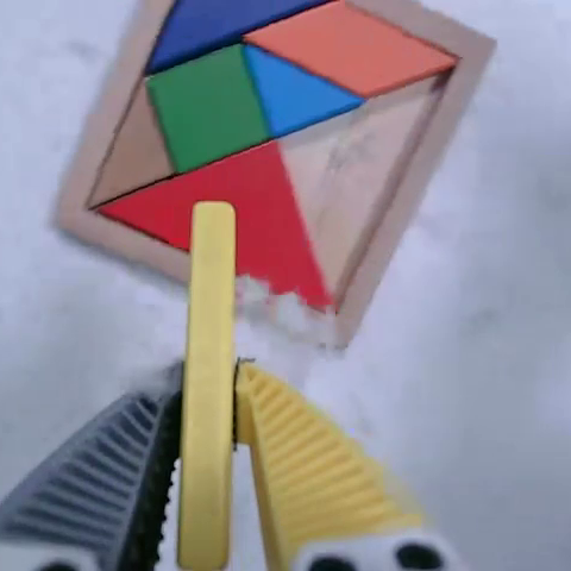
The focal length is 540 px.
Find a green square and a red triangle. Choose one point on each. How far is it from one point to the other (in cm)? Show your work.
Green square: at (205, 101), depth ≈ 19.8 cm
Red triangle: at (274, 252), depth ≈ 20.5 cm
Offset in the image plane ≈ 6.1 cm
Depth offset = 20.5 - 19.8 = 0.7 cm
Distance = √(offset in the image plane² + depth offset²) = √(6.1² + 0.7²) = 6.1 cm
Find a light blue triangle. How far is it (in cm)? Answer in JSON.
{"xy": [297, 100], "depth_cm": 19.7}
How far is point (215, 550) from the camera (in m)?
0.10
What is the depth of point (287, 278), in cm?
20.7
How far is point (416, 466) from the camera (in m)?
0.21
